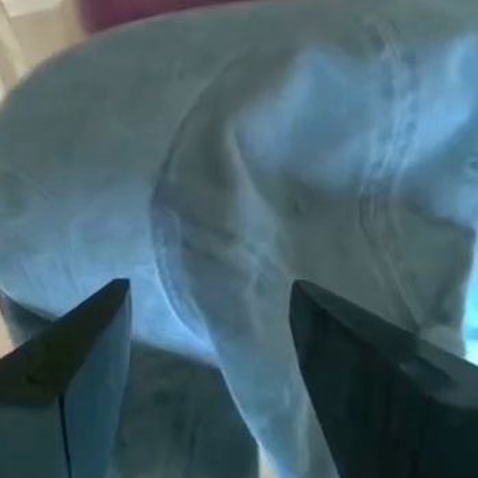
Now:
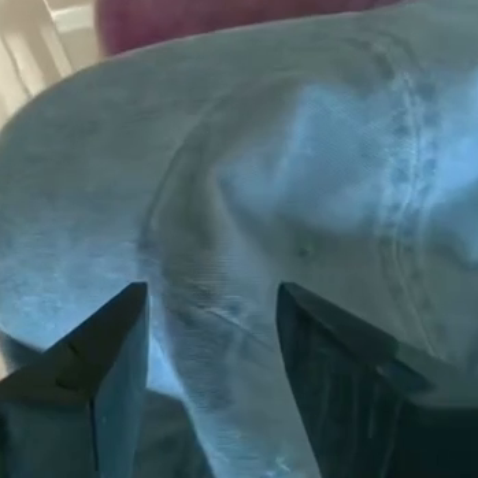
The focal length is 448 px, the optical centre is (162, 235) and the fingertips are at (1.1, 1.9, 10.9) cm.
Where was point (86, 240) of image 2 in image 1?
[99, 196]
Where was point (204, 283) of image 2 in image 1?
[228, 225]
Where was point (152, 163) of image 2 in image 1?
[164, 122]
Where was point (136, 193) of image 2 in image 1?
[150, 149]
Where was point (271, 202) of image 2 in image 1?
[277, 157]
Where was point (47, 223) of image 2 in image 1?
[59, 182]
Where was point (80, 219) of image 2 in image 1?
[93, 176]
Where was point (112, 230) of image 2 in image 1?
[124, 186]
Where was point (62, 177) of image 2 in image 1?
[69, 138]
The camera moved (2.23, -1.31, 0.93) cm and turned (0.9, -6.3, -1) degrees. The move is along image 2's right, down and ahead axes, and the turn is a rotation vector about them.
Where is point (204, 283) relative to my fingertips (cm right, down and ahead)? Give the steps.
In image 1: (228, 225)
Lens distortion: small
Corrected for the turn = (228, 225) rotated by (-0.9, 6.3, 1) degrees = (279, 234)
Shift in x = 279 - 204 = 75 px
Pixels from centre = 279 - 162 = 117 px
Depth = (focal length × move right - pixels from centre × move ahead) / shift = (448 × 2.23 - 117 × 0.93) / 75 = (999.04 - 108.81) / 75 = 890.23 / 75 = 11.9 cm
Right of the camera = (x - centre x) × depth / focal length = (204 - 162) × 11.9 / 448 = 1.1 cm
Down from the camera = (y - centre y) × depth / focal length = (283 - 235) × 11.9 / 448 = 1.3 cm
From the fingertips = (right, down, depth) - fingertips = (1.1, 1.3, 11.9) - (1.1, 1.9, 10.9) = (0.0, -0.6, 1.0) cm
Between the fingers? maybe
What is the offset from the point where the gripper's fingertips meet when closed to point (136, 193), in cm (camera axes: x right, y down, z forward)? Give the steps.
In image 1: (150, 149)
Lens distortion: small
Corrected for the turn = (150, 149) rotated by (-0.9, 6.3, 1) degrees = (201, 156)
Shift in x = 201 - 136 = 65 px
Pixels from centre = 201 - 162 = 39 px
Depth = (focal length × move right - pixels from centre × move ahead) / shift = (448 × 2.23 - 39 × 0.93) / 65 = (999.04 - 36.27) / 65 = 962.77 / 65 = 14.8 cm
Right of the camera = (x - centre x) × depth / focal length = (136 - 162) × 14.8 / 448 = -0.9 cm
Down from the camera = (y - centre y) × depth / focal length = (193 - 235) × 14.8 / 448 = -1.4 cm
From the fingertips = (right, down, depth) - fingertips = (-0.9, -1.4, 14.8) - (1.1, 1.9, 10.9) = (-2.0, -3.3, 3.9) cm
Between the fingers? no
